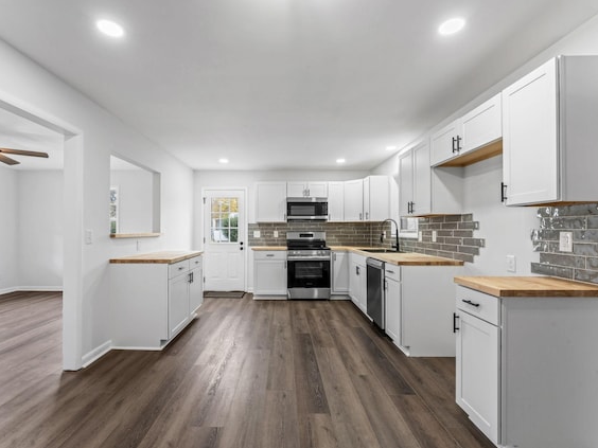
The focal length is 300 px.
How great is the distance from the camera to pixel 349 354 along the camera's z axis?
292 cm

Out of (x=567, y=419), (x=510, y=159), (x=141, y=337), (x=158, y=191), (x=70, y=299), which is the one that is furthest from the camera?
(x=158, y=191)

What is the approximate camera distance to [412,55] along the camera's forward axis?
6.93ft

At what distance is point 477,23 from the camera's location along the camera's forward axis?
178cm

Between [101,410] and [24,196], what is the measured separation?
19.1 feet

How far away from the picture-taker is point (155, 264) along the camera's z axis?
9.95 ft

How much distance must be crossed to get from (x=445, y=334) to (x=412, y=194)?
4.76 ft

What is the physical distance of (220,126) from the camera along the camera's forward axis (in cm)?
343

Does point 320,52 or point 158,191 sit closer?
point 320,52

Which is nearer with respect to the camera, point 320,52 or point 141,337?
point 320,52

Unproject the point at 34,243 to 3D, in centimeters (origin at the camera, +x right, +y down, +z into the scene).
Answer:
(-520, 37, 572)

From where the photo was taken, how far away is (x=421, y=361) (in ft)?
9.24

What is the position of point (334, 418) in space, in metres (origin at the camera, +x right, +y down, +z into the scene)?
(0.22, 1.22, 1.91)

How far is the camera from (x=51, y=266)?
18.8 ft

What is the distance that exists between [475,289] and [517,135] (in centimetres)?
97

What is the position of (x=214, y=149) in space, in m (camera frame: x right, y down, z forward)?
(-1.25, -1.09, 4.41)

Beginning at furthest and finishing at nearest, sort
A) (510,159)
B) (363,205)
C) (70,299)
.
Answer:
1. (363,205)
2. (70,299)
3. (510,159)

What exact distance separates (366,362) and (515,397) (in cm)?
128

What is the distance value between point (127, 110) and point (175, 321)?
2235mm

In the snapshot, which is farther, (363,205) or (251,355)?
(363,205)

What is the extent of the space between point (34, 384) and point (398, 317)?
3.12 metres

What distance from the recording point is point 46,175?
18.8ft

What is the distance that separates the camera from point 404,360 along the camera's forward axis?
9.26ft
